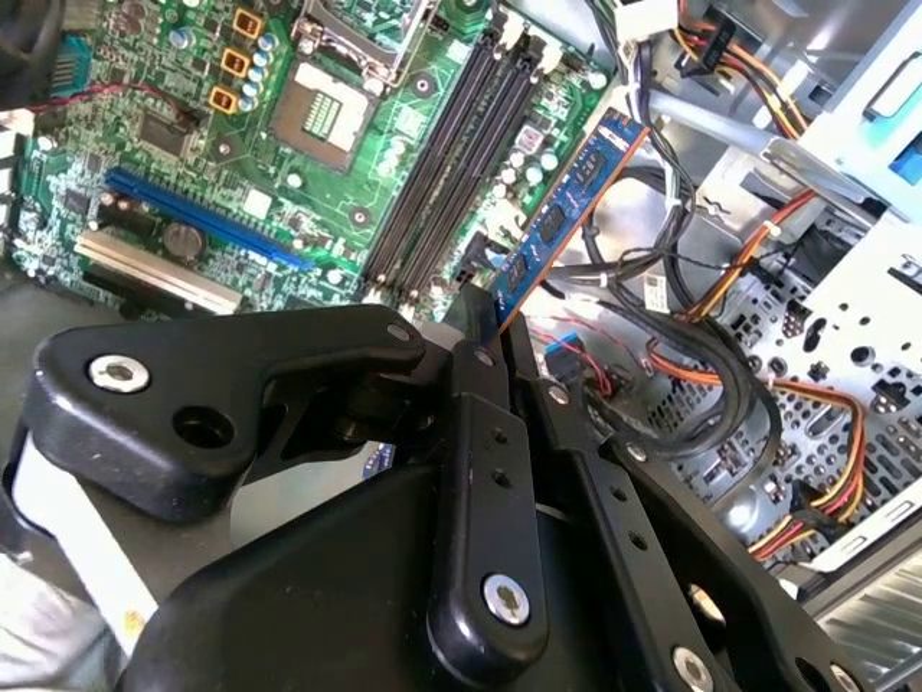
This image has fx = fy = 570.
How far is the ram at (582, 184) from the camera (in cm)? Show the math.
True size ~ 5.5 cm
Opposite edges: (497, 302), (629, 120)
Size in the image = sqrt((629 - 497)**2 + (302 - 120)**2) = 225 px
Distance from the camera = focal length * true size / size in the image = 570 * 5.5 / 225 = 13.9 cm
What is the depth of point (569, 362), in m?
0.31
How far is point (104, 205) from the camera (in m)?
0.29
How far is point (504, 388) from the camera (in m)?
0.12
